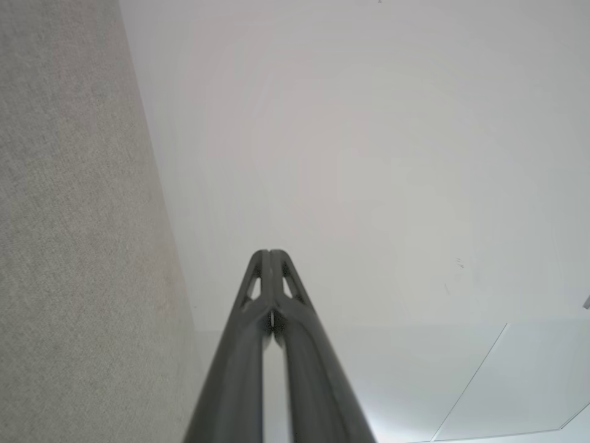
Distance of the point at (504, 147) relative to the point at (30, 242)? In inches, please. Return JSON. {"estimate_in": 25.1}
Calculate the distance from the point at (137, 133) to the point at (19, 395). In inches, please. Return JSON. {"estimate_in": 9.9}
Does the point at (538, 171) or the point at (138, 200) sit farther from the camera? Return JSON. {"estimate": "point at (538, 171)"}
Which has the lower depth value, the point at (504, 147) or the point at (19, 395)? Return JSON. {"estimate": "point at (19, 395)"}
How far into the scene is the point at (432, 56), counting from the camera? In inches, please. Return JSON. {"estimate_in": 18.1}
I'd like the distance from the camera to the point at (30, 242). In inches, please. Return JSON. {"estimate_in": 6.5}
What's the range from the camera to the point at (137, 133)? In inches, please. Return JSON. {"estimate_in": 12.4}
